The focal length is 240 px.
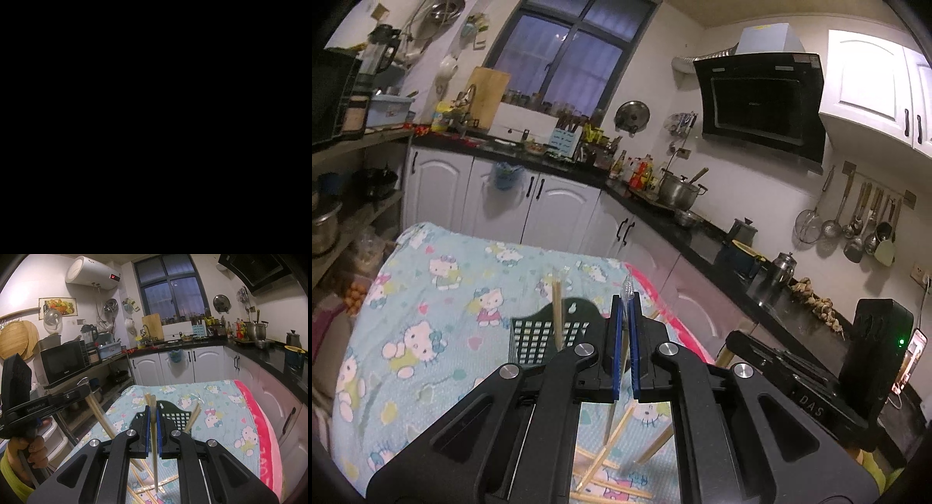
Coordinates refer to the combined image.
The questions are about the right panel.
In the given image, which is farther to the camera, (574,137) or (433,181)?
(574,137)

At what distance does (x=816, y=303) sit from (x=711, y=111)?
1279mm

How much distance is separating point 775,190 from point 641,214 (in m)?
0.735

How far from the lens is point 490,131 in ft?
4.746

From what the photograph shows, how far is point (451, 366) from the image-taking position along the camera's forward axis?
0.264 m

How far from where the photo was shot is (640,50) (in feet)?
5.120

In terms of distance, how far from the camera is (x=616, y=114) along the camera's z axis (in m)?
1.768

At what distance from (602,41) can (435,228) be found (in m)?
2.028

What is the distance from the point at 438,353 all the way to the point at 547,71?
203.8 cm

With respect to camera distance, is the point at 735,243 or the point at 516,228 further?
the point at 516,228

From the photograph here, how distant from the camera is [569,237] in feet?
5.046

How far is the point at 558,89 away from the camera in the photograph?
5.251ft

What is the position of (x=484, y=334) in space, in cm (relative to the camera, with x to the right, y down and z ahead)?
(-24.6, 15.8, 35.7)

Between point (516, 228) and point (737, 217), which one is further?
point (516, 228)

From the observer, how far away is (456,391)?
0.233 metres

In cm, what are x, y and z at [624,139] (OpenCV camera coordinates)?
(1.8, -92.0, 189.5)

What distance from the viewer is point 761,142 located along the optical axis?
1039mm
